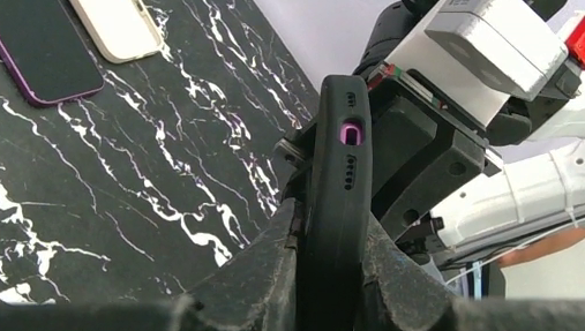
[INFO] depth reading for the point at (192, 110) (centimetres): 52.5
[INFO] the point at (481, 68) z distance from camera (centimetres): 18.7
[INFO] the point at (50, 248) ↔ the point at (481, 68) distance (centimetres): 30.1
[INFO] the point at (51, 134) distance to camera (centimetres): 38.5
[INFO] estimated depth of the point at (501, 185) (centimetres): 50.1
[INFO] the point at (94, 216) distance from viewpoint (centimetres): 38.7
